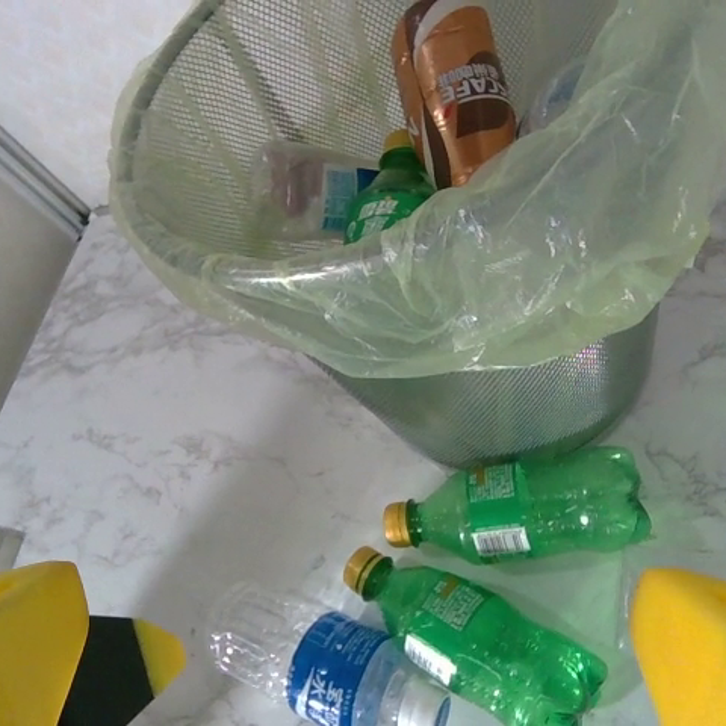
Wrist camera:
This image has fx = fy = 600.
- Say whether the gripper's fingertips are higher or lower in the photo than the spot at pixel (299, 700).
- Higher
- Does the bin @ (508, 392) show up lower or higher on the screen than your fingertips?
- Higher
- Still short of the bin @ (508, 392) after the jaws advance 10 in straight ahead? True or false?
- False
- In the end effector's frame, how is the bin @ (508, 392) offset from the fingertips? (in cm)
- 7 cm to the right, then 6 cm down, then 20 cm forward
